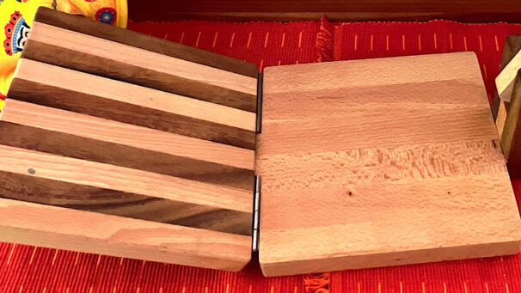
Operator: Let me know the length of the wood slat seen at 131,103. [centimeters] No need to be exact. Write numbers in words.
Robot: Nineteen centimetres
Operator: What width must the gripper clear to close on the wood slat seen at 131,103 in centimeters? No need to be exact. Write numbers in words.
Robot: Three centimetres
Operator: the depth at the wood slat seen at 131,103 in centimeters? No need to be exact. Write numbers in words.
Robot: Seventy-seven centimetres
